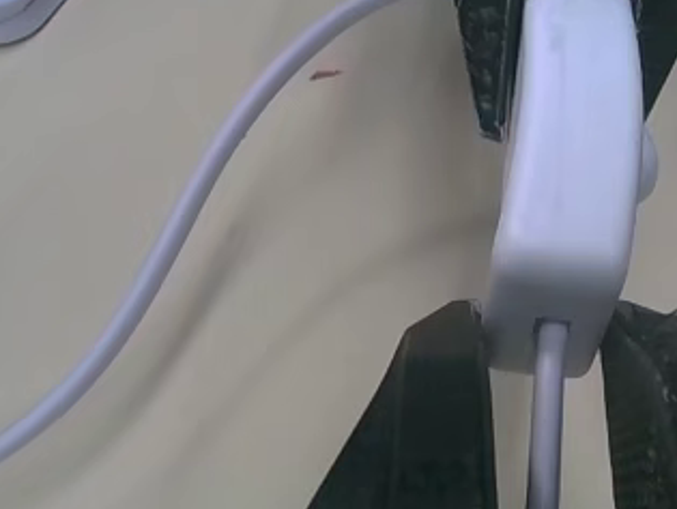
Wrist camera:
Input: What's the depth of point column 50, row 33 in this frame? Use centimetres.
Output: 22.1 centimetres
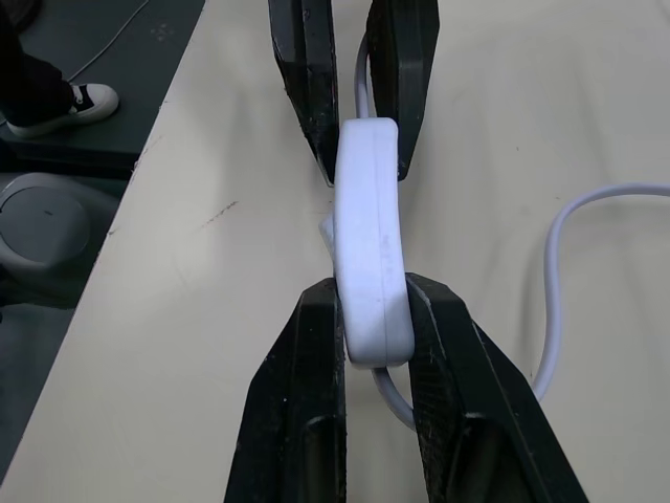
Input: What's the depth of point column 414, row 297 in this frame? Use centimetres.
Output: 8.4 centimetres
